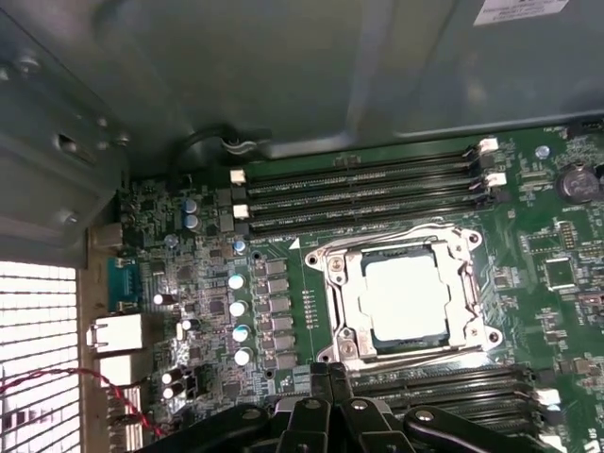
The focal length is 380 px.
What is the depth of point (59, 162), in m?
0.140
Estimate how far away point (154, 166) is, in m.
0.218
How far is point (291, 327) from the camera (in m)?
0.205
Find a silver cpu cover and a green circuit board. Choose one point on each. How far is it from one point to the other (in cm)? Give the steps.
Silver cpu cover: at (399, 288), depth ~ 20.4 cm
Green circuit board: at (538, 260), depth ~ 21.3 cm
Offset across the image ~ 8.4 cm
Depth offset = 21.3 - 20.4 = 0.9 cm
Distance = sqrt(offset across the image**2 + depth offset**2) = sqrt(8.4**2 + 0.9**2) = 8.4 cm
